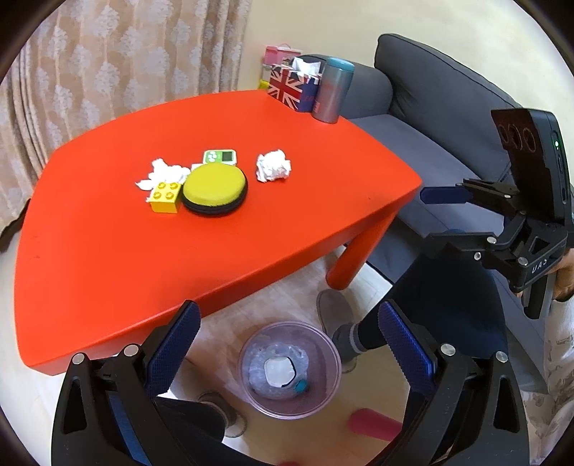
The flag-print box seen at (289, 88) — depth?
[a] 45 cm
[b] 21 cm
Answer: a
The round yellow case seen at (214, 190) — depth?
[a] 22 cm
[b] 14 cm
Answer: a
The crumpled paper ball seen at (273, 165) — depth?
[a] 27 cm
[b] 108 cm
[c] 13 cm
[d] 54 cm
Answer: a
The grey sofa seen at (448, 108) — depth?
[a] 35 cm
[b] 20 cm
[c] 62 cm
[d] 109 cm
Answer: c
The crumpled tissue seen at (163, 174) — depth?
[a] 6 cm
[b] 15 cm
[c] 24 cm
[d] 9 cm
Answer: c
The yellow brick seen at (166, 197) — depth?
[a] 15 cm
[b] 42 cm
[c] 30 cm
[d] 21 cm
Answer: d
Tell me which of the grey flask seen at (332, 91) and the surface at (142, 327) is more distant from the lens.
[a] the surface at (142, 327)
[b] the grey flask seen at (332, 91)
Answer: b
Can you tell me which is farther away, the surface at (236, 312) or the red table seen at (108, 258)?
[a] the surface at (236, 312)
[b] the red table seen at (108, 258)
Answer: a
